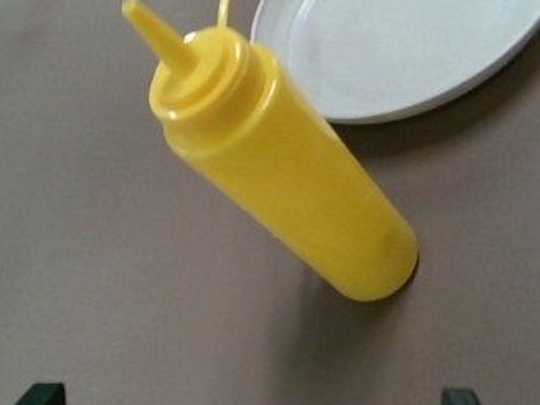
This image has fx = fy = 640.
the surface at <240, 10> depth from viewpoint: 0.483 m
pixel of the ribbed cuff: ribbed cuff not visible
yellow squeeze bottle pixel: <273, 156>
